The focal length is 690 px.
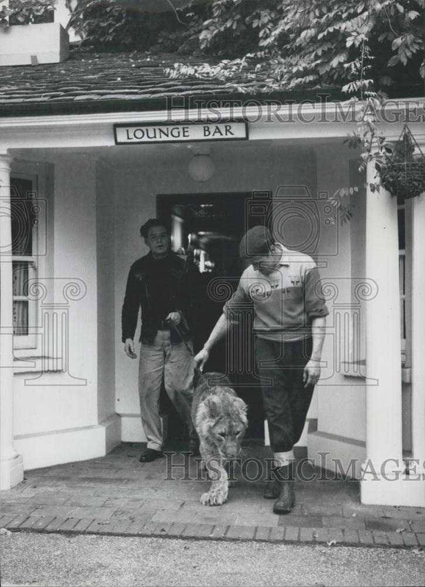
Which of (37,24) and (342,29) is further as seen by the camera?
(37,24)

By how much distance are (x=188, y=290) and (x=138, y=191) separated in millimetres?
1376

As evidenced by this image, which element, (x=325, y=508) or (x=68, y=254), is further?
(x=68, y=254)

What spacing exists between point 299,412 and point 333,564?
4.37 feet

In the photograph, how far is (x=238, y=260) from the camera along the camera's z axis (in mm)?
7609

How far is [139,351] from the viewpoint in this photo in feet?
25.0

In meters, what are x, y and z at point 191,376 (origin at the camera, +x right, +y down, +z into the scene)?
(-0.21, 0.84, 6.94)

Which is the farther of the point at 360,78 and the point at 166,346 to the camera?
the point at 166,346

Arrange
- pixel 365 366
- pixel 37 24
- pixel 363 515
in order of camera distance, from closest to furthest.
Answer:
pixel 363 515
pixel 365 366
pixel 37 24

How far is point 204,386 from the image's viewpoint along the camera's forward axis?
5.87m

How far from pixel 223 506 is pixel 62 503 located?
1.31 metres

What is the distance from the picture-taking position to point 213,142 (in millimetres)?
5852

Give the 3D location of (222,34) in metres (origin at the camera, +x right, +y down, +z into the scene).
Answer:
(0.11, -2.85, 7.56)

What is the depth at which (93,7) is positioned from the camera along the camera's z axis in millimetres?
8680

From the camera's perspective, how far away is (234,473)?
627 centimetres

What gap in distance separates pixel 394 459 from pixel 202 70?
149 inches

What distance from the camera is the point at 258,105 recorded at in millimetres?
5508

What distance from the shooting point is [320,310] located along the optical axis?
5.33 metres

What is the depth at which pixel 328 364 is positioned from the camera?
21.8ft

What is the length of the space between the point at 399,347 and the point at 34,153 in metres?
3.71

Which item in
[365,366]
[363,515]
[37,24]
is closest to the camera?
[363,515]

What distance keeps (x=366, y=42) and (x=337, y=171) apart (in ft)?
4.15

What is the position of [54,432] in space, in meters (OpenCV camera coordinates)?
(-1.57, 1.37, 6.80)
